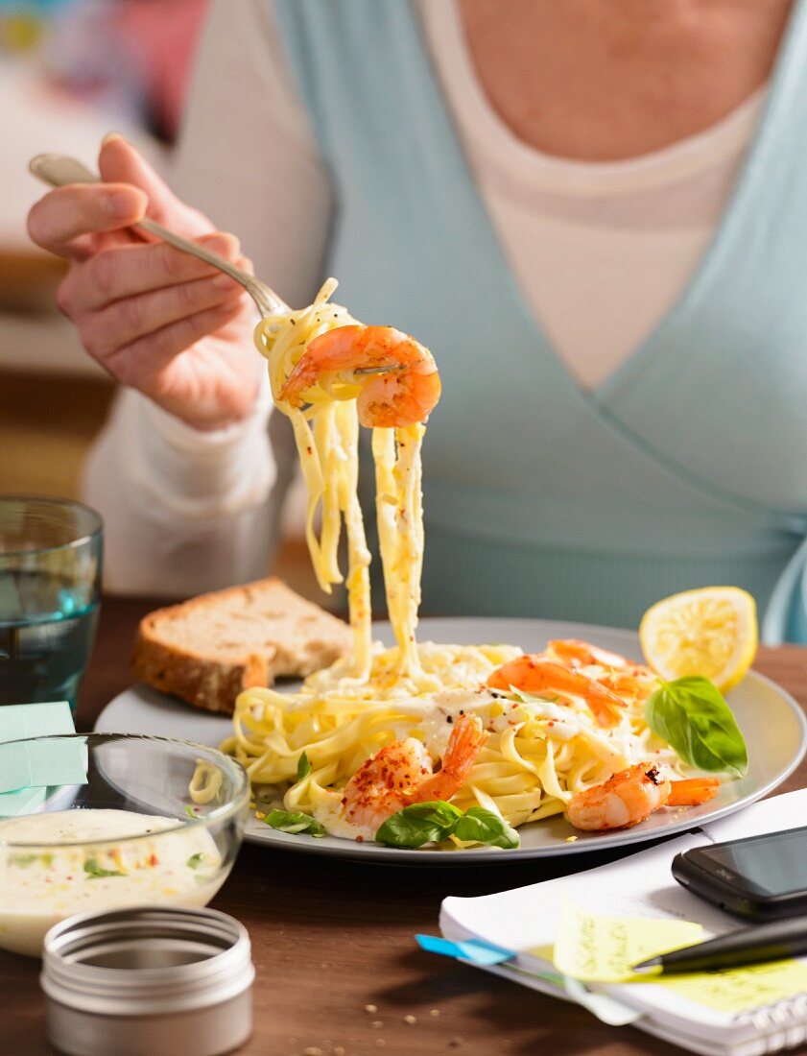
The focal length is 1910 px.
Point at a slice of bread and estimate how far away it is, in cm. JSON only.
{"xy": [236, 642], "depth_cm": 93.9}
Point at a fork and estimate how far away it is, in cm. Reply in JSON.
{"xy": [83, 176], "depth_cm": 93.9}
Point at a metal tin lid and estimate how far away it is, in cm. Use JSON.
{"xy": [146, 961], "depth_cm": 60.7}
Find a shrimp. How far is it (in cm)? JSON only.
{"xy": [377, 390], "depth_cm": 76.7}
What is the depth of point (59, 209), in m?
0.900
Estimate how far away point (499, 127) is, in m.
1.201
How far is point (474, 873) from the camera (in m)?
0.717
